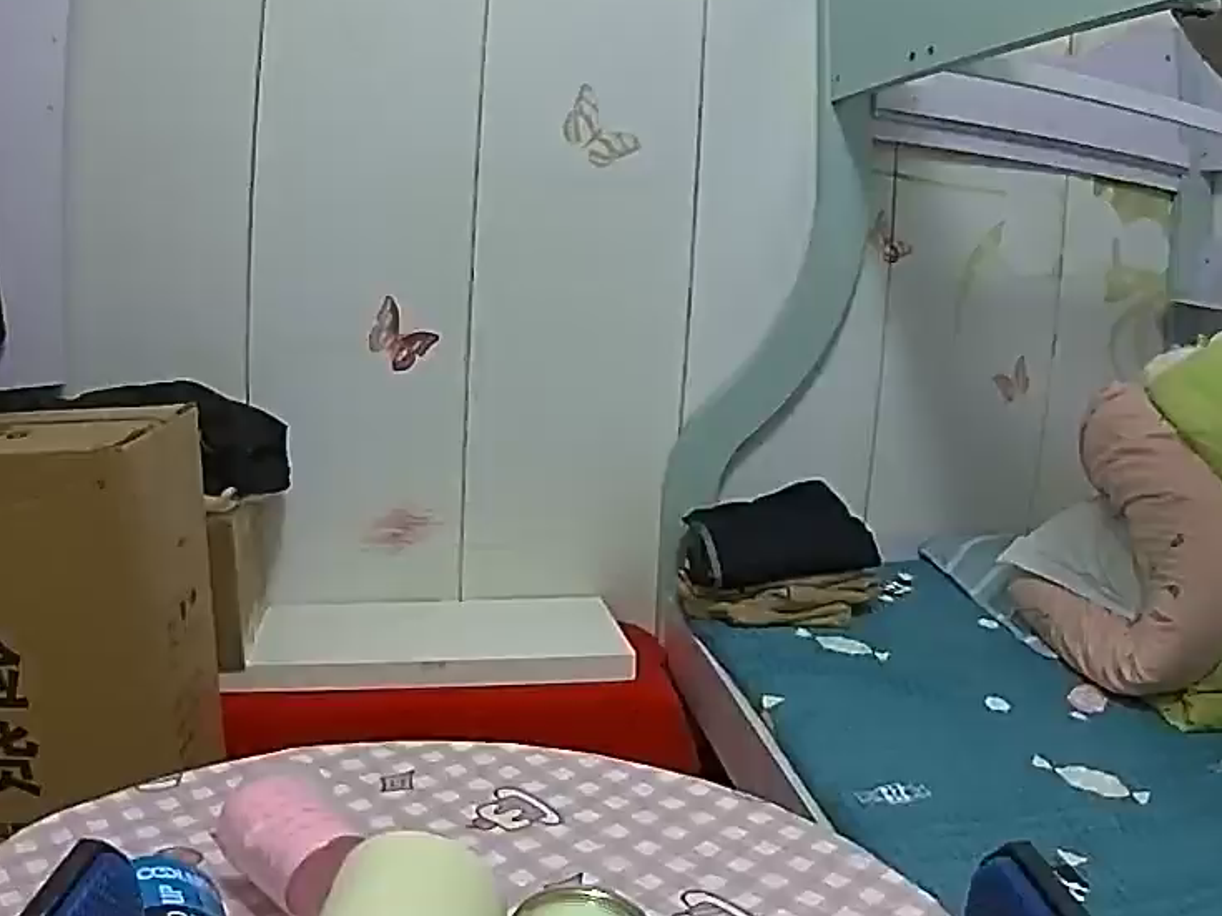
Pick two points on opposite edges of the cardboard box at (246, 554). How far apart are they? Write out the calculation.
Physical span: about 23.8 cm
Endpoints: (244, 498), (251, 642)
Apparent span = sqrt((251 - 244)^2 + (642 - 498)^2) = 144 px
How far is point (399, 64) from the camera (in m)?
1.633
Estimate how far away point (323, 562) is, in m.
1.868
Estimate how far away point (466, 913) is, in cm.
40.3
